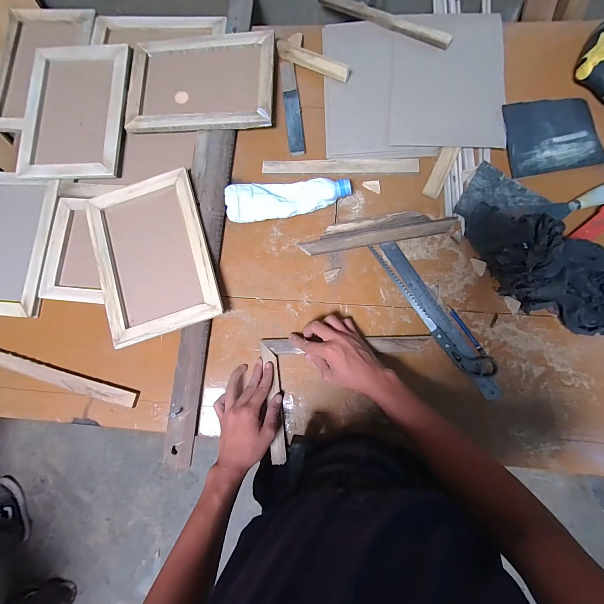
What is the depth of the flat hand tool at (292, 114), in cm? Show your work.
Opposite edges: (287, 61), (298, 155)
Real size across the line of sight: about 19.0 cm
Size in pixels = sqrt((298 - 287)^2 + (155 - 61)^2) = 95 px
Focal length: about 290 px
Distance from the camera = focal length * real size / size in pixels = 290 * 19.0 / 95 = 58.0 cm
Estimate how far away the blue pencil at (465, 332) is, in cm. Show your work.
Opposite edges: (448, 307), (485, 357)
Real size across the line of sight: about 10.7 cm
Size in pixels = sqrt((485 - 448)^2 + (357 - 307)^2) = 62 px
Distance from the camera = focal length * real size / size in pixels = 290 * 10.7 / 62 = 50.0 cm
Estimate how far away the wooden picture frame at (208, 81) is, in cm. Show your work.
Opposite edges: (129, 84), (274, 79)
Real size across the line of sight: about 29.1 cm
Size in pixels = sqrt((274 - 129)^2 + (84 - 79)^2) = 145 px
Distance from the camera = focal length * real size / size in pixels = 290 * 29.1 / 145 = 58.2 cm
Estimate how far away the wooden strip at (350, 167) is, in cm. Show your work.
Opposite edges: (262, 166), (419, 166)
Real size across the line of sight: about 30.1 cm
Size in pixels = 419 - 262 = 157 px
Distance from the camera = focal length * real size / size in pixels = 290 * 30.1 / 157 = 55.6 cm
